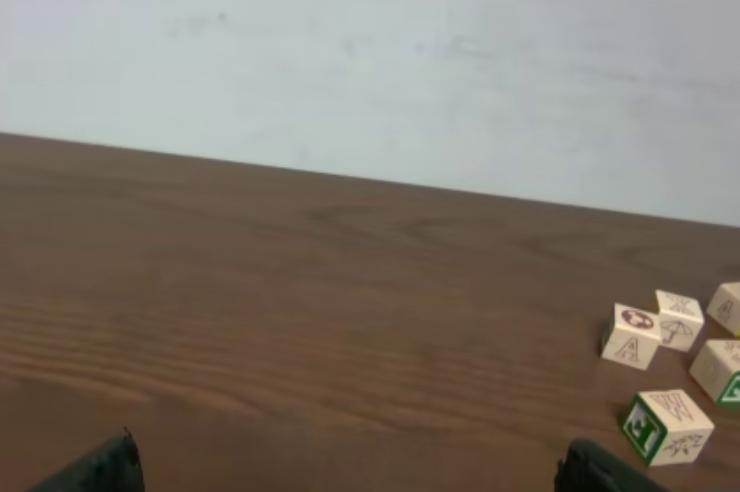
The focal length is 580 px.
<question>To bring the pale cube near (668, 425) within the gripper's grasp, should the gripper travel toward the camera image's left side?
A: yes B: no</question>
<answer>B: no</answer>
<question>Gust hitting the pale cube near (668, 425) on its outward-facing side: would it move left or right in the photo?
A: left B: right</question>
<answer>A: left</answer>
